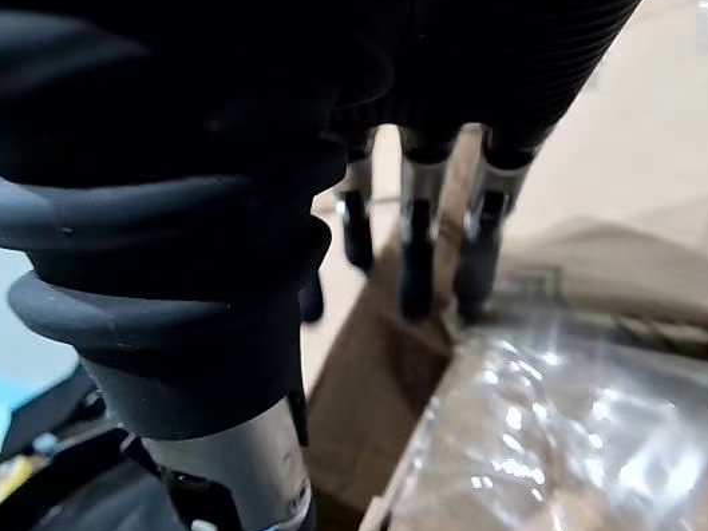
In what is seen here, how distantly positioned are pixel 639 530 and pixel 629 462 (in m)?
0.011

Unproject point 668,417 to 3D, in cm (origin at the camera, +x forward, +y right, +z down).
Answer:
(7.1, 5.8, 2.8)

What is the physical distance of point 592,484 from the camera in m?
0.073

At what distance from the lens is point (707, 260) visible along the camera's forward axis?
82mm

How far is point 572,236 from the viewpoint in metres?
0.105

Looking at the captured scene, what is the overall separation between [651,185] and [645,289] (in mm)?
29

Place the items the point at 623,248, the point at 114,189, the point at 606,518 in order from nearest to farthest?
1. the point at 114,189
2. the point at 606,518
3. the point at 623,248

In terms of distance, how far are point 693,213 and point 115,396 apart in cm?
12.0

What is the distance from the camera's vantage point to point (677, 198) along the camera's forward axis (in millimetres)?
92

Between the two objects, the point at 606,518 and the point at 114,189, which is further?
the point at 606,518

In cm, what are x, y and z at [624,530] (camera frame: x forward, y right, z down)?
(6.6, 4.7, 4.6)

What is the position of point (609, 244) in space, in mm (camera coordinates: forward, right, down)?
(97, 62, -5)

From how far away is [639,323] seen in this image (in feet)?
0.274

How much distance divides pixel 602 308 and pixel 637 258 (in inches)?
0.56

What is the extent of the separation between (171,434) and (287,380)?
20 millimetres

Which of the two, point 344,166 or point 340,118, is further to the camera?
point 340,118

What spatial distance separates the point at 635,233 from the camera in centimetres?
9.5

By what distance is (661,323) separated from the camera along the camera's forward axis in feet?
0.265

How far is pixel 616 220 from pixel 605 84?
51 mm

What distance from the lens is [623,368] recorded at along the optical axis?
0.080 m

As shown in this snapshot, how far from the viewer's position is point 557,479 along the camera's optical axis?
0.076 metres

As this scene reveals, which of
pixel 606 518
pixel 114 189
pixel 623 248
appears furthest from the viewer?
pixel 623 248
